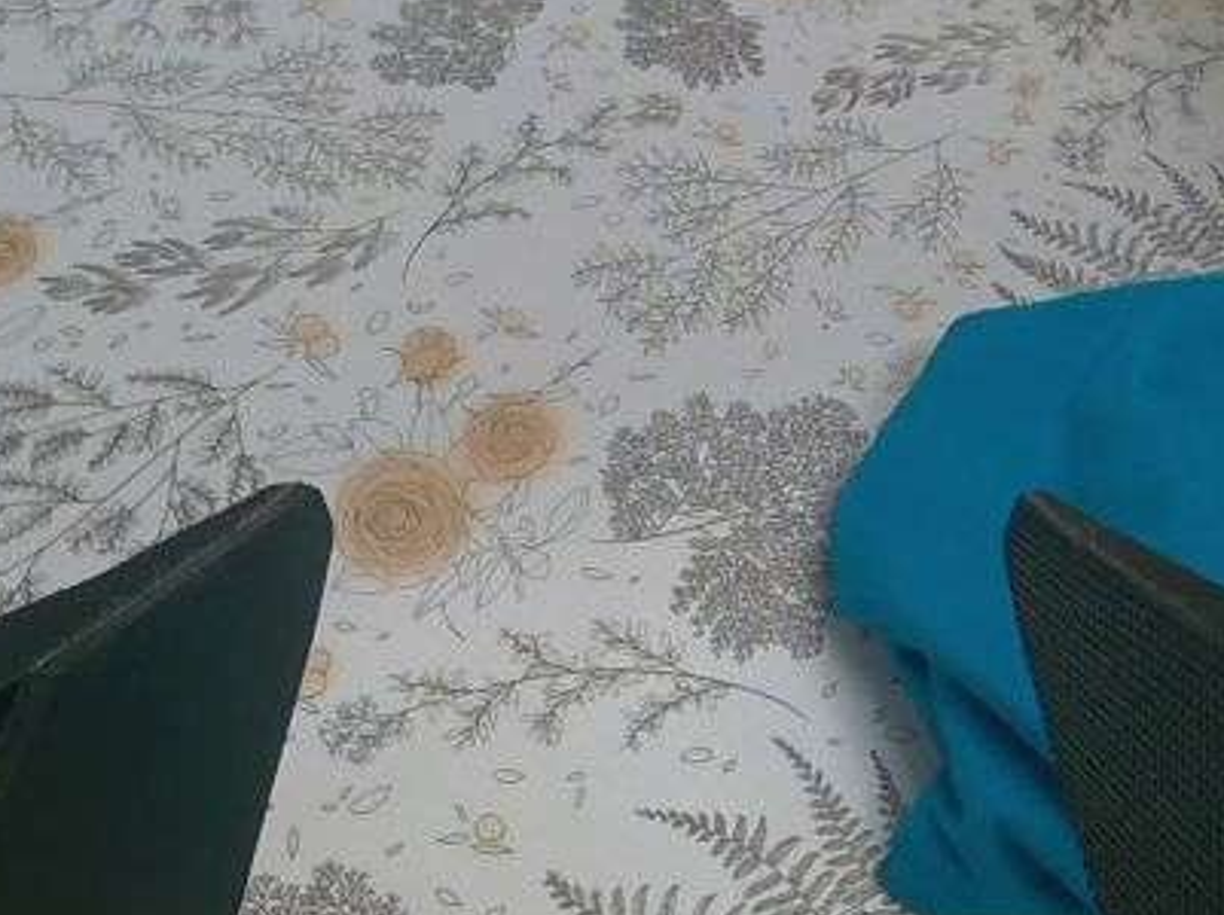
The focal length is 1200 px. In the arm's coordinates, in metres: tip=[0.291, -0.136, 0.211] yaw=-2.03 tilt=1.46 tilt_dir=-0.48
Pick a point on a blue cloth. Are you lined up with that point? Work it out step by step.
Blue cloth: at (1219, 419)
Spot straight below the gripper: (543, 843)
Offset right in the image ≈ 0.180 m
Offset up in the image ≈ 0.107 m
Image right, in the arm's axes = (cos(yaw), sin(yaw)) = (cos(-2.03), sin(-2.03)) = (-0.443, -0.896)
Image up, in the arm's axes = (-sin(yaw), cos(yaw)) = (0.896, -0.443)
Move = offset right × image right + offset up × image up = 0.180 × (-0.443, -0.896) + 0.107 × (0.896, -0.443) = (0.016, -0.209) m
Goal = tip + move = (0.291, -0.136) + (0.016, -0.209) = (0.307, -0.345) m
Length of the move = √(0.016² + (-0.209)²) = 0.210 m
Lined up (within 0.02 m)? 0.210 ≥ 0.02, so no
